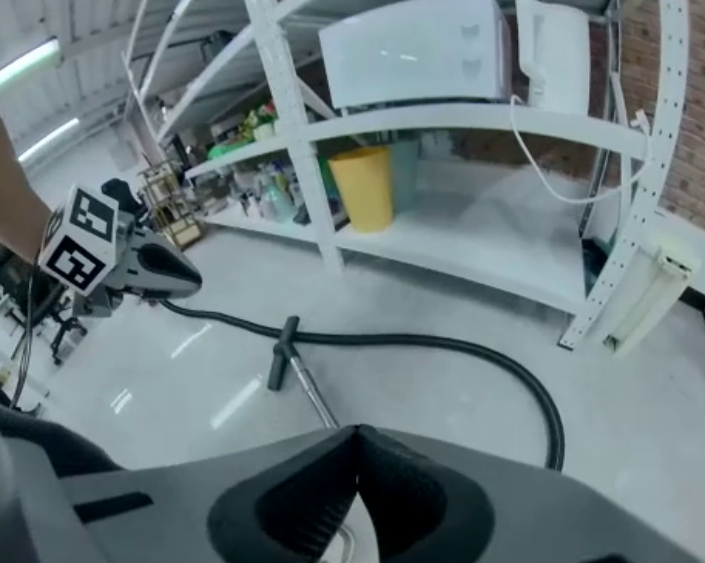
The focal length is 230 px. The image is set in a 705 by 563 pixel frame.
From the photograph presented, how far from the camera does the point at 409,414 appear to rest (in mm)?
520

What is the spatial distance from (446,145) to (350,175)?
0.624 meters

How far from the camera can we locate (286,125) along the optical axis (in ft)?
2.433

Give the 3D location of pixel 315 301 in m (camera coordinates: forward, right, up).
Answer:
(0.946, -0.152, -0.081)

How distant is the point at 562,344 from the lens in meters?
0.550

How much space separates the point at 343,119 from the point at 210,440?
3.344 feet

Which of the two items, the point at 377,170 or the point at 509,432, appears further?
the point at 377,170

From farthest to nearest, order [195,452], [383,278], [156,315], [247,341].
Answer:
[156,315], [383,278], [247,341], [195,452]

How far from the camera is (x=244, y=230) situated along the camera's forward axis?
1854 mm

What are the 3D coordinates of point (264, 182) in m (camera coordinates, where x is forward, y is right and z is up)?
(1.126, -0.441, 0.506)

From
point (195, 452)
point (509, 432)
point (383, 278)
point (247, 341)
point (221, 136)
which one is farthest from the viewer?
point (221, 136)

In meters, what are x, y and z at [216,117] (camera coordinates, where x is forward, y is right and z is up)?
(1.894, -1.291, 1.609)

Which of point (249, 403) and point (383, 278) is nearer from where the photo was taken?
point (249, 403)

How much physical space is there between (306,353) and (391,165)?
0.711 metres

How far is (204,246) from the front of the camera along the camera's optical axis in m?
1.852

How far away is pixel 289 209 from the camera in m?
1.228

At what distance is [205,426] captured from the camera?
1.925ft

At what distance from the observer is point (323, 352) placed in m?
0.732

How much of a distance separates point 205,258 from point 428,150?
1648 millimetres

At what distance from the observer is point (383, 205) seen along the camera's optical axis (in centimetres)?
85.1

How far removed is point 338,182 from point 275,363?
653 mm

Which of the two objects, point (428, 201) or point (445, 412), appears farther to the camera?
point (428, 201)

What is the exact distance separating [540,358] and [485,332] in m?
0.187
